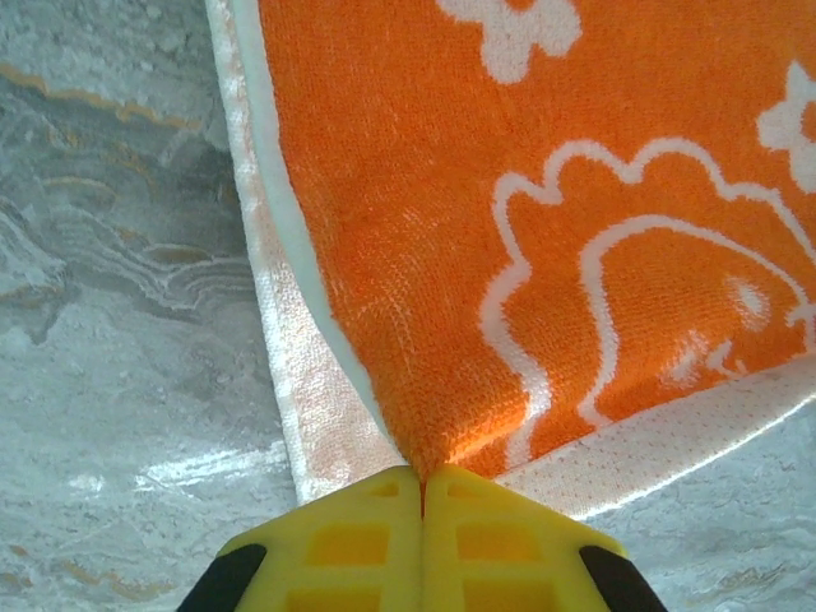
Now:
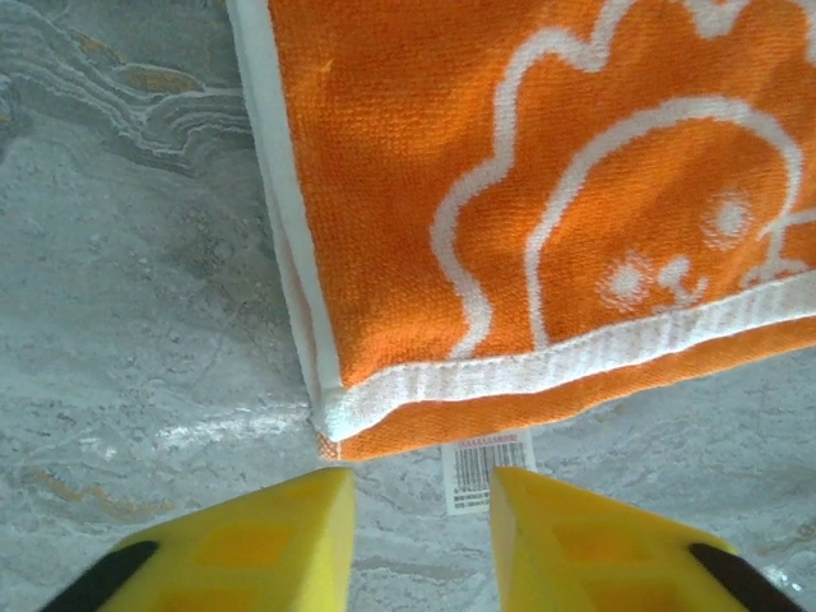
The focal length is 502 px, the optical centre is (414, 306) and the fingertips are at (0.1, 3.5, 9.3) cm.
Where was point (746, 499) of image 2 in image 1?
[671, 557]
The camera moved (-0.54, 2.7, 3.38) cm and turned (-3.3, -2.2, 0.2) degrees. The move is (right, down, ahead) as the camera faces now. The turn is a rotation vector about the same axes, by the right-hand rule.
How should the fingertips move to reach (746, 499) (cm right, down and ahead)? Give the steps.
Match in image 1: (671, 557)
Lens distortion: small
Corrected for the turn = (671, 557) rotated by (3.3, 2.2, -0.2) degrees = (689, 526)
Shift in x = 689 - 746 = -57 px
Pixels from centre = 689 - 414 = 275 px
Depth = (focal length * move right - pixels from centre * move ahead) / shift = (502 * (-0.54) - 275 * 3.38) / (-57) = (-271.08 - 929.5) / (-57) = -1200.58 / (-57) = 21.1 cm
Right of the camera ~ 14.2 cm
Down from the camera ~ 8.2 cm
From the fingertips = (right, down, depth) - fingertips = (14.2, 8.2, 21.1) - (0.1, 3.5, 9.3) = (14.1, 4.7, 11.8) cm
Between the fingers? no
